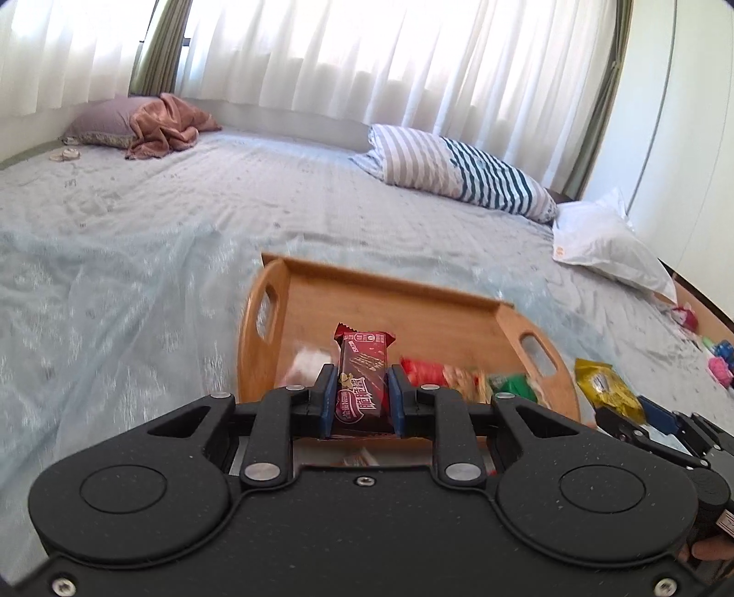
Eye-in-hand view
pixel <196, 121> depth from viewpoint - 114.7 centimetres.
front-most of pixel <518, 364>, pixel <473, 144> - Pixel <518, 364>.
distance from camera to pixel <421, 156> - 117.3 centimetres.
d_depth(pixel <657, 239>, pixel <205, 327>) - 76.2 centimetres.
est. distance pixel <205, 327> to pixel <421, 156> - 107.8 centimetres.
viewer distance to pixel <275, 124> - 145.4 centimetres.
